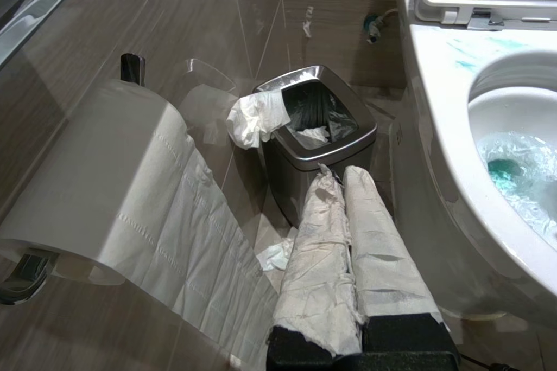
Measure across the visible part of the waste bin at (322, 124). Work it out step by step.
Real size: about 22.0 cm
Edges: (265, 164), (360, 99)
Size in pixels = sqrt((360 - 265)^2 + (164 - 99)^2) = 115 px
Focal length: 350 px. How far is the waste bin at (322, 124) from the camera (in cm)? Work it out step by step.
Depth = focal length * real size / size in pixels = 350 * 22.0 / 115 = 67.0 cm
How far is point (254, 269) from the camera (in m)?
0.389
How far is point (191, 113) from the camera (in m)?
0.439
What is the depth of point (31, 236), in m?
0.157
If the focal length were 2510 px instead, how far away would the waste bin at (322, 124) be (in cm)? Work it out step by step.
Depth = focal length * real size / size in pixels = 2510 * 22.0 / 115 = 480.2 cm
